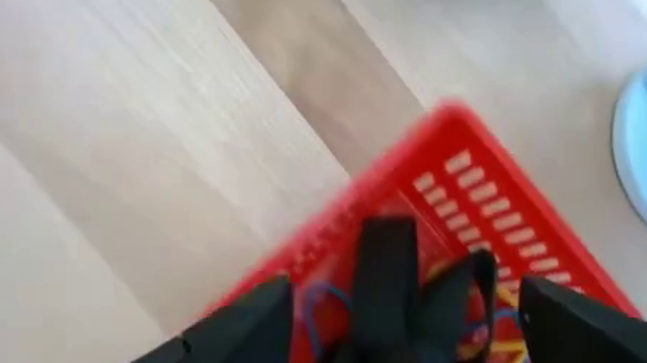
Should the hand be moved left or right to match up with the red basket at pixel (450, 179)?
Looks like right.
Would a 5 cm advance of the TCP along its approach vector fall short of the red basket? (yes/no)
Yes
